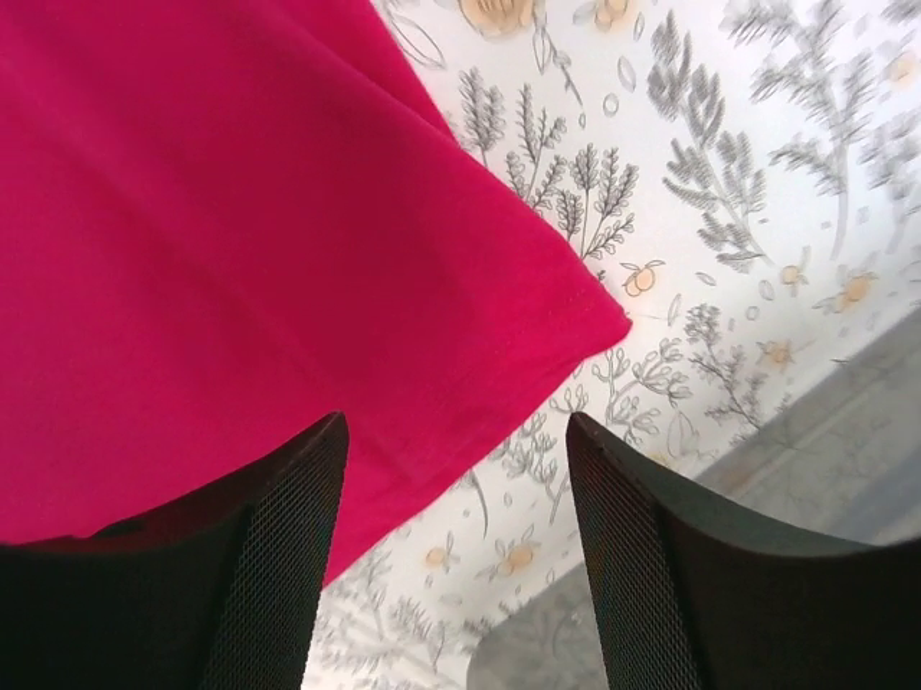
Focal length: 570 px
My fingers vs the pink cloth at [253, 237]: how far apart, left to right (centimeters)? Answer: Probably 6.7 centimeters to the left.
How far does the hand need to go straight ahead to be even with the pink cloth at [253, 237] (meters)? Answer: That'd be 0.065 meters.
